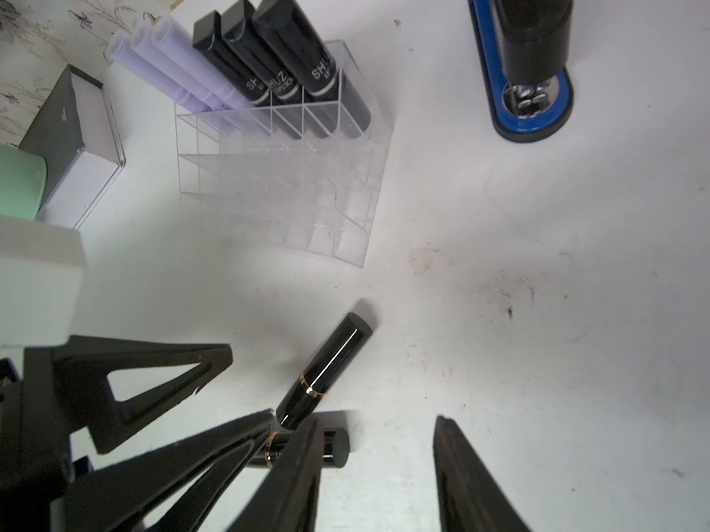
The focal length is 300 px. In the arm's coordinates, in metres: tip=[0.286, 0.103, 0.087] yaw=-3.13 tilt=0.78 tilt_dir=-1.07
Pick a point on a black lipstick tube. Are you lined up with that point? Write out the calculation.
Black lipstick tube: pixel (279, 19)
Spot straight below the gripper: (436, 389)
Error right in the image ≈ -0.037 m
Error up in the image ≈ 0.148 m
Image right, in the arm's axes = (cos(yaw), sin(yaw)) = (cos(-3.13), sin(-3.13)) = (-1.000, -0.012)
Image up, in the arm's axes = (-sin(yaw), cos(yaw)) = (0.012, -1.000)
Move = error right × image right + error up × image up = -0.037 × (-1.000, -0.012) + 0.148 × (0.012, -1.000) = (0.039, -0.148) m
New position = tip + move = (0.286, 0.103) + (0.039, -0.148) = (0.325, -0.045) m
Length of the move = √(0.039² + (-0.148)²) = 0.153 m
Lined up (within 0.02 m)? 0.153 ≥ 0.02, so no
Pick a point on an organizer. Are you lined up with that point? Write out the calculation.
Organizer: pixel (288, 198)
Spot straight below the gripper: (436, 389)
Error right in the image ≈ -0.115 m
Error up in the image ≈ 0.127 m
Image right, in the arm's axes = (cos(yaw), sin(yaw)) = (cos(-3.13), sin(-3.13)) = (-1.000, -0.012)
Image up, in the arm's axes = (-sin(yaw), cos(yaw)) = (0.012, -1.000)
Move = error right × image right + error up × image up = -0.115 × (-1.000, -0.012) + 0.127 × (0.012, -1.000) = (0.117, -0.126) m
New position = tip + move = (0.286, 0.103) + (0.117, -0.126) = (0.403, -0.023) m
Length of the move = √(0.117² + (-0.126)²) = 0.172 m
Lined up (within 0.02 m)? 0.172 ≥ 0.02, so no
